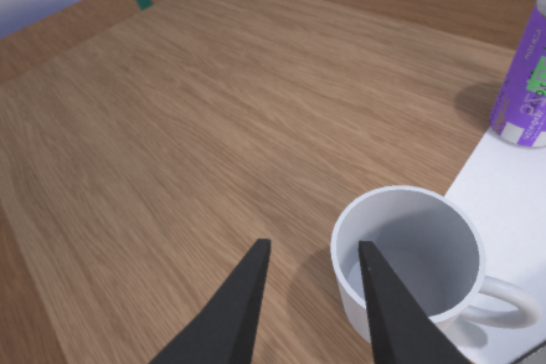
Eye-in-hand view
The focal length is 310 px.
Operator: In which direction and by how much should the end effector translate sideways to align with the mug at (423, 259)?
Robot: 8.7cm right
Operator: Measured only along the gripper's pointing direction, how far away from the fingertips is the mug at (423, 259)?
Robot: ~10.4cm
